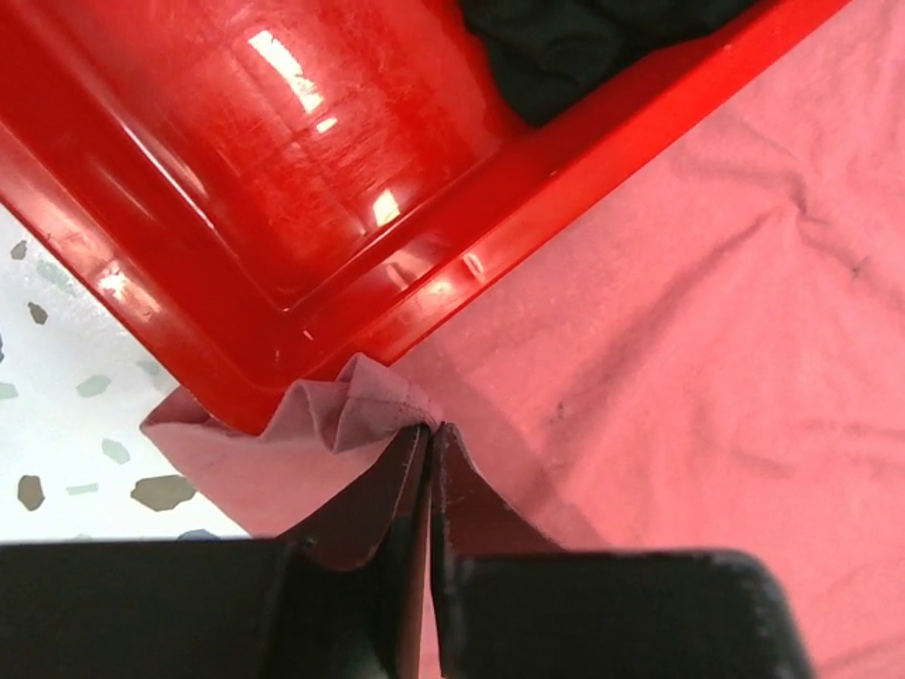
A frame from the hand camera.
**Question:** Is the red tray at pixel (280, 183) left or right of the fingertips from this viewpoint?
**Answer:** left

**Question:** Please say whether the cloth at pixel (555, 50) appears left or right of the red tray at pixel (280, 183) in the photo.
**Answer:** right

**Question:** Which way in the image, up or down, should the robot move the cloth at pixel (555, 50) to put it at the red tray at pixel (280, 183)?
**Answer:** down

